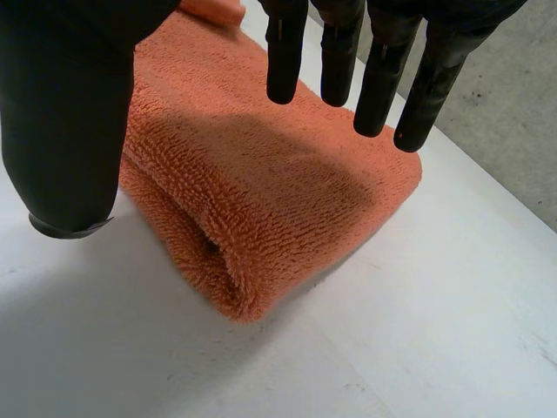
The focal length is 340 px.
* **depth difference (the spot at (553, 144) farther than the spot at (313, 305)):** 34.9 cm
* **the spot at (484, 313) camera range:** 23.8 cm
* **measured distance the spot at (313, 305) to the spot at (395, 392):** 5.3 cm
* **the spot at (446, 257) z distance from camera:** 26.5 cm
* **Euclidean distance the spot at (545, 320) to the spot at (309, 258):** 26.3 cm
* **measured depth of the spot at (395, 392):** 15.4 cm
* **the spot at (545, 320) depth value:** 28.2 cm
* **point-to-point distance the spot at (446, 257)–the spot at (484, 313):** 4.7 cm
